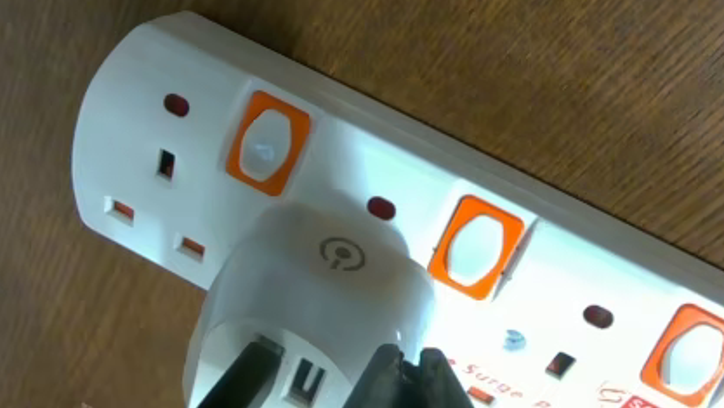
| distance camera to the surface at (374,162) | 12.8 centimetres |
| camera range to the surface at (327,80) | 14.2 centimetres |
| depth excess of the surface at (511,368) over the surface at (408,341) | 2.3 centimetres |
| which farther the surface at (42,256) or the surface at (440,89) | the surface at (42,256) |
